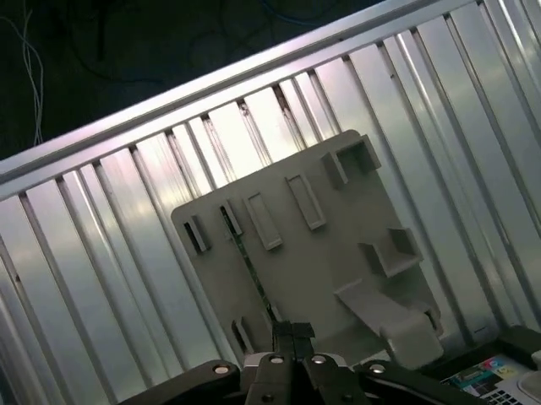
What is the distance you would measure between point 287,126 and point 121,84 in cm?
104.3

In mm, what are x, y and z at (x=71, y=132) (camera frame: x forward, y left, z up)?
(334, 199, 75)

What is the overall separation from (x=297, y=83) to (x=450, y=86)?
0.531 ft

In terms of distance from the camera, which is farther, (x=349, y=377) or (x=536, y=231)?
(x=536, y=231)

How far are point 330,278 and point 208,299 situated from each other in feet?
0.402

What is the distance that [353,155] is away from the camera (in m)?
0.337

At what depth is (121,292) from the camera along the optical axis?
0.334 m

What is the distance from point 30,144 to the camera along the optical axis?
3.791 feet

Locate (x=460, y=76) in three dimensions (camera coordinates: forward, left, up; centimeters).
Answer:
(35.0, -20.2, 13.9)

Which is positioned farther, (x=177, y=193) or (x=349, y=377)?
(x=177, y=193)

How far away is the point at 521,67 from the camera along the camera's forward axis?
1.155 feet

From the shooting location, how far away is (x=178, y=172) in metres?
0.339

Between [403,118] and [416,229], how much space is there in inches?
4.57

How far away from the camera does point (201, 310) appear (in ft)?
1.111

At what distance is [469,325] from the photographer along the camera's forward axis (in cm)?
34.5

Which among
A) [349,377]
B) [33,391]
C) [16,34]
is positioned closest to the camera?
[349,377]

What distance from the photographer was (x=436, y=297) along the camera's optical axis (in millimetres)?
344

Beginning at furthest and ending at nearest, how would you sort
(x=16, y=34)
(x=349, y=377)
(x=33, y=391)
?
(x=16, y=34) > (x=33, y=391) > (x=349, y=377)

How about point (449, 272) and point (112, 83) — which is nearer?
point (449, 272)

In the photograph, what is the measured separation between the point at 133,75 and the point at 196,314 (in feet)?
3.567

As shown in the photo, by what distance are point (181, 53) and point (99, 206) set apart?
1009 mm

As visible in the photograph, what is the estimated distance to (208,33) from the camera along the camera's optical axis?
1.180 meters

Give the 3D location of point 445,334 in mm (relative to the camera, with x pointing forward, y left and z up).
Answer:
(344, -182, -132)
